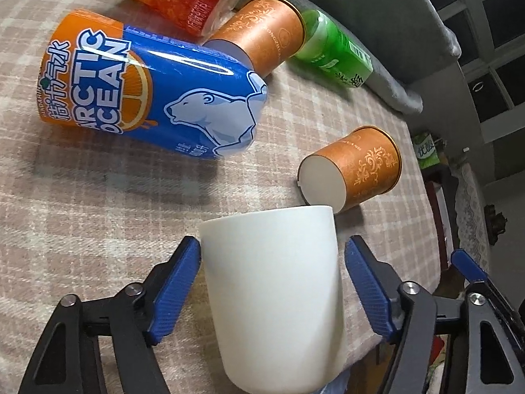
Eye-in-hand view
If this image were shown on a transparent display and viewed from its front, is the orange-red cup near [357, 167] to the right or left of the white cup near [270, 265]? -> right
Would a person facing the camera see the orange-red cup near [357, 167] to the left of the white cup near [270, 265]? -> yes
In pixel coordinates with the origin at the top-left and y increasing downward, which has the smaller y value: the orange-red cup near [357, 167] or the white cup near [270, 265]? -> the orange-red cup
